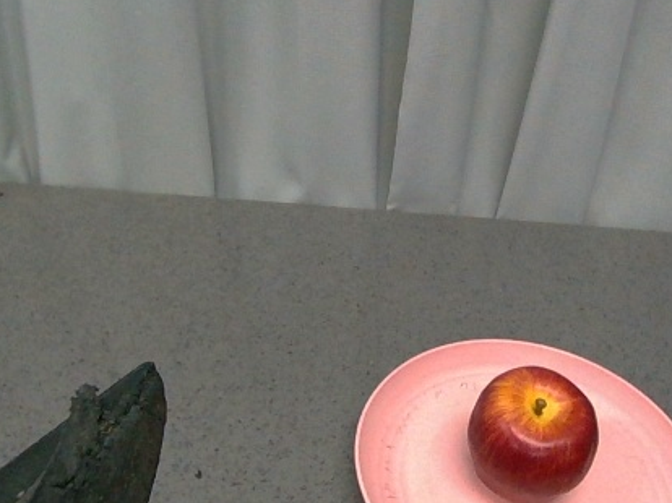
> Would a ruler show the apple @ (531, 434) as wider than 20 cm?
no
> What is the depth value of the apple @ (531, 434), in cm? A rough figure will do.
38 cm from the camera.
